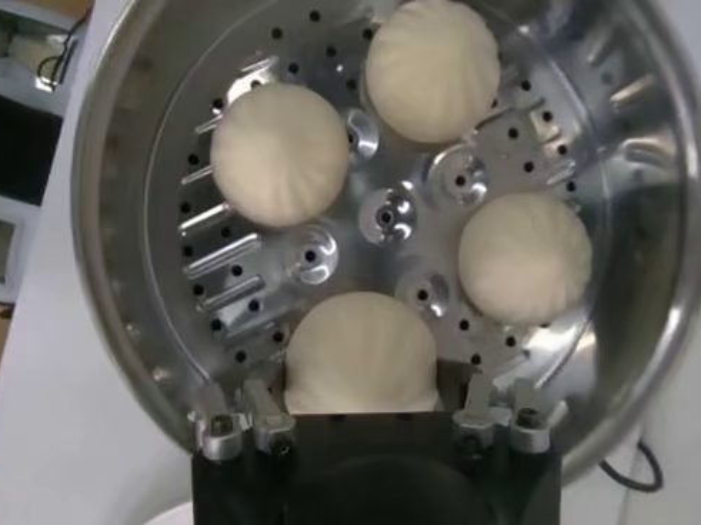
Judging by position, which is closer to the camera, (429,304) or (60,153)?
(429,304)

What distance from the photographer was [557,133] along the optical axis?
287mm

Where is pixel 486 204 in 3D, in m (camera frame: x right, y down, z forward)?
(0.077, -0.033, 0.269)

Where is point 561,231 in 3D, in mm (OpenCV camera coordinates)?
(112, -16, 249)

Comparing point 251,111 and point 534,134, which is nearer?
point 251,111

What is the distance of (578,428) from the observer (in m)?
0.228

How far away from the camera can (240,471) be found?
0.443 feet

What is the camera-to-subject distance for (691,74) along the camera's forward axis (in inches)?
8.41

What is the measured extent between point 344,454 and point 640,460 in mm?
429

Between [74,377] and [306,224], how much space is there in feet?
0.926

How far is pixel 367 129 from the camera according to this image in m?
0.283

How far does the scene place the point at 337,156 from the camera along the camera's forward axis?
0.248 metres

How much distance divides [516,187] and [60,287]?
15.07 inches

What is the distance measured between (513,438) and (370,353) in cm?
9.3

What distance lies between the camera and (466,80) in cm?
23.6

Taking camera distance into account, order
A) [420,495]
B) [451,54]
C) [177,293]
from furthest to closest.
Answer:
[177,293], [451,54], [420,495]

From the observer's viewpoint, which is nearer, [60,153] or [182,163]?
[182,163]

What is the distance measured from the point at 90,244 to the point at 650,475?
506 millimetres

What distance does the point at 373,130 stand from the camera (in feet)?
0.931

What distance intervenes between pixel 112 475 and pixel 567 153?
44.8 cm

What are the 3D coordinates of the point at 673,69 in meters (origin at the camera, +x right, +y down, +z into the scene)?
(0.150, -0.090, 0.218)

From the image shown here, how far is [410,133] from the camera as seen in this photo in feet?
0.852

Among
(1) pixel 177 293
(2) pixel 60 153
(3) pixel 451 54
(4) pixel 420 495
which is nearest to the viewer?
(4) pixel 420 495
